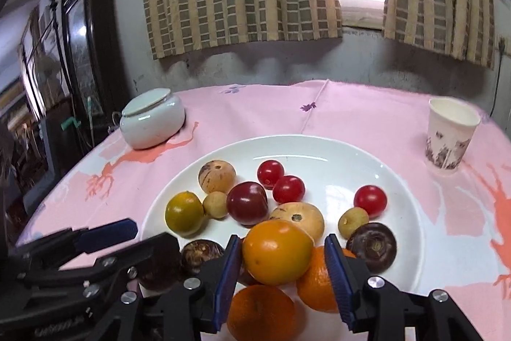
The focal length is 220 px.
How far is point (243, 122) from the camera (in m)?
0.361
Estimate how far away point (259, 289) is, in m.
0.128
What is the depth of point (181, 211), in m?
0.188
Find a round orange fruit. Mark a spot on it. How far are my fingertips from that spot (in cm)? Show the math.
Where the fingertips would meet: pixel (286, 245), depth ~ 12.9 cm
Round orange fruit: pixel (276, 251), depth ~ 11.0 cm
Ahead = object depth - fingertip depth = 11.0 - 12.9 = -1.9 cm
Right of the fingertips ~ -0.5 cm
Down from the fingertips ~ -0.2 cm
Distance = sqrt(ahead**2 + right**2 + down**2) = sqrt((-1.9)**2 + (-0.5)**2 + (-0.2)**2) = 2.0 cm
